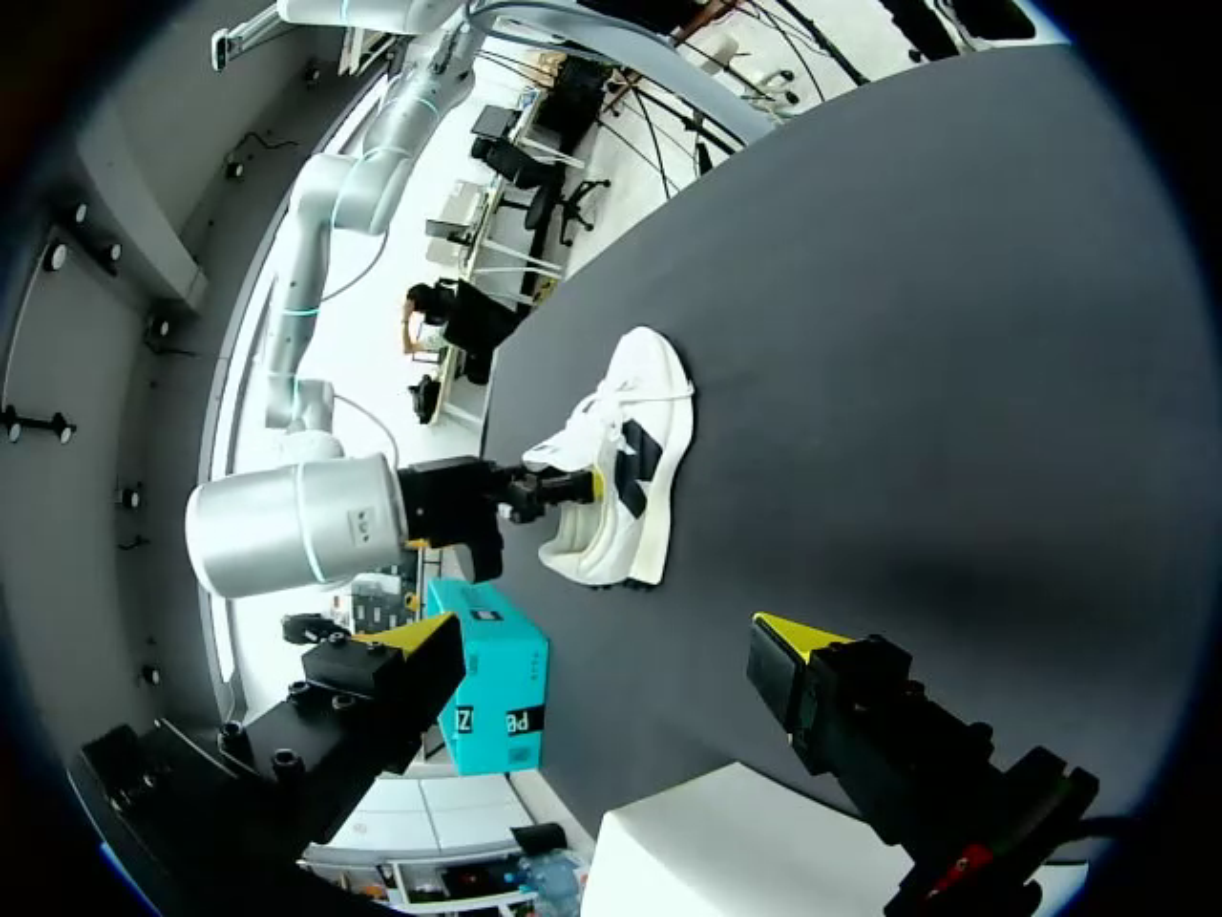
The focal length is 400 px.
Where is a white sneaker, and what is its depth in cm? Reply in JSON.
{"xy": [625, 430], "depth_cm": 40.1}
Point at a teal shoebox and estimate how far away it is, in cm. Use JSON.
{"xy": [489, 721], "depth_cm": 55.9}
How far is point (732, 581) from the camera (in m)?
0.338
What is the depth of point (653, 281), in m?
0.510
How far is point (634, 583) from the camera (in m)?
0.457
